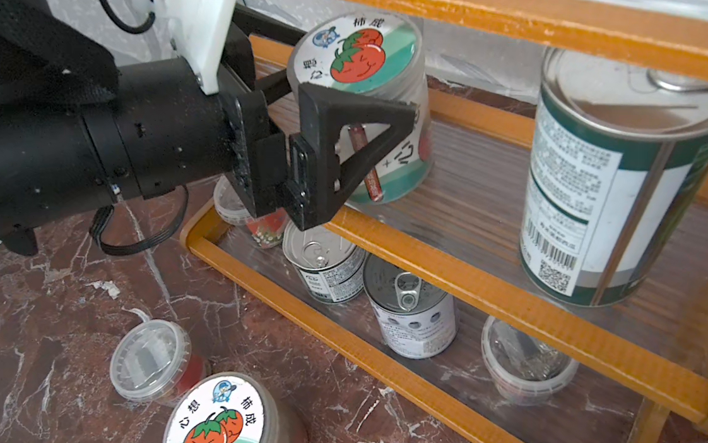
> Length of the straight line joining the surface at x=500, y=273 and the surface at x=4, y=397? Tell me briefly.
It's about 54.4 centimetres.
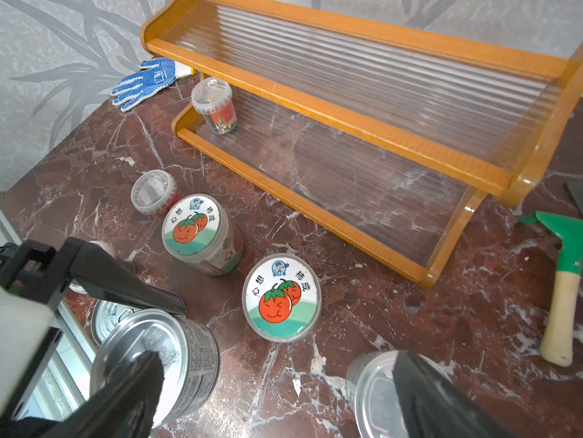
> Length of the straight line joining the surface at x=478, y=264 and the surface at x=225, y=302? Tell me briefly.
It's about 33.5 centimetres.
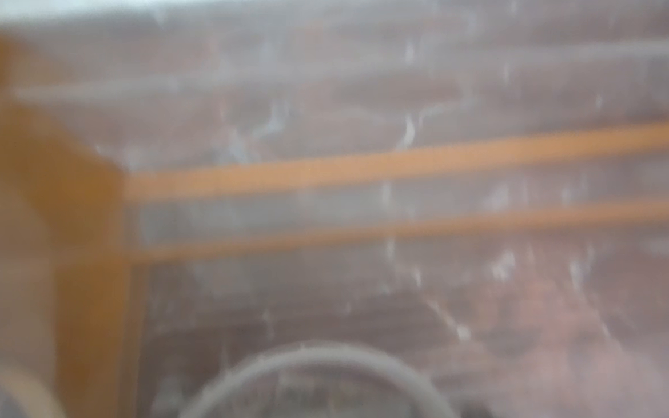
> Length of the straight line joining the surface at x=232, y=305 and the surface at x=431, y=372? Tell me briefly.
It's about 9.2 centimetres.
